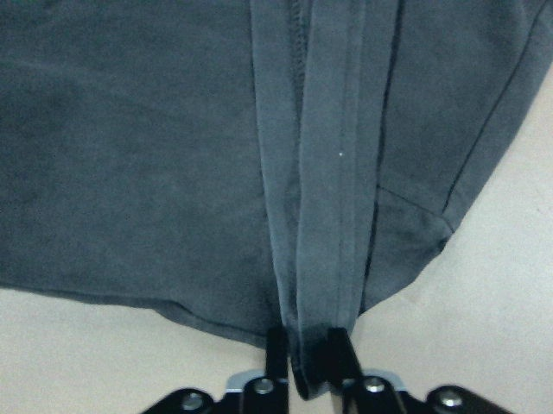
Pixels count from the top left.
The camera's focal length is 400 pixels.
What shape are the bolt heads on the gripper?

The bolt heads are round.

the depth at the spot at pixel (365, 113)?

179 mm

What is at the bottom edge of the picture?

Black gripper fingers

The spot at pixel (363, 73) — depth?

180 mm

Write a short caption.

A robot gripper holds the edge of a dark blue-grey garment on a pale surface.

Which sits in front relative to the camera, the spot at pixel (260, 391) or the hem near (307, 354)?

the spot at pixel (260, 391)

